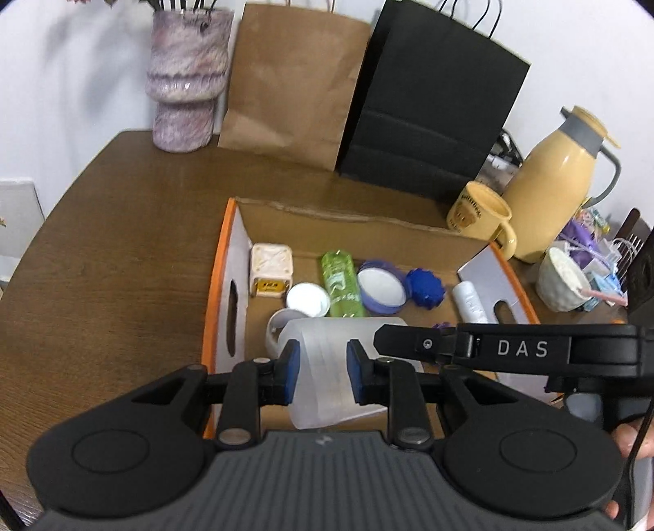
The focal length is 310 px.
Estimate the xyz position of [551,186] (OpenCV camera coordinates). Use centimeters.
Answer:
(38.7, -14.8, 40.1)

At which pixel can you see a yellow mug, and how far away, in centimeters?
[480,215], 43.2 centimeters

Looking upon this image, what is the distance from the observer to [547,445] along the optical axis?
4.5cm

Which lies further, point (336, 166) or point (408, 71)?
point (336, 166)

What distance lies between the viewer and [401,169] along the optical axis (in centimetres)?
49.7

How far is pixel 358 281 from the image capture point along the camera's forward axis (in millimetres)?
323

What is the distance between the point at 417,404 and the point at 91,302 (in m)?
0.305

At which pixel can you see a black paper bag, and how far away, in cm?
[433,106], 41.5 cm

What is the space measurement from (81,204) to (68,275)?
13.0 centimetres

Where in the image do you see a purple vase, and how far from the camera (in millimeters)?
[186, 77], 338 millimeters

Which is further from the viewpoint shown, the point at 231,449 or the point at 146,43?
the point at 146,43

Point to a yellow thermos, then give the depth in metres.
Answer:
[556,184], 0.394 metres

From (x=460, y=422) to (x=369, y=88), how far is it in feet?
1.493

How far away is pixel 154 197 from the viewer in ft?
1.169

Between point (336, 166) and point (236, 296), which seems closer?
point (236, 296)

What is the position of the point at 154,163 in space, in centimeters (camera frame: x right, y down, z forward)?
(-26.8, -17.0, 40.4)

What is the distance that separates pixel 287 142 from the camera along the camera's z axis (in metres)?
0.474

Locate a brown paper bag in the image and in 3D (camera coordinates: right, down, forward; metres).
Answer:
(290, 82), at (-0.055, -0.300, 0.413)

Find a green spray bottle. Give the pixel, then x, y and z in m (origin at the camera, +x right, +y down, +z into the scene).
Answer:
(341,283), at (0.016, 0.011, 0.300)

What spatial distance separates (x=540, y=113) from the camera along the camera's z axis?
0.501m

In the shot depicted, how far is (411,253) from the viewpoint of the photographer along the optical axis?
0.365m

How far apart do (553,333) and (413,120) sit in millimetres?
434

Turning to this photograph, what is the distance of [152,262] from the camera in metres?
0.291
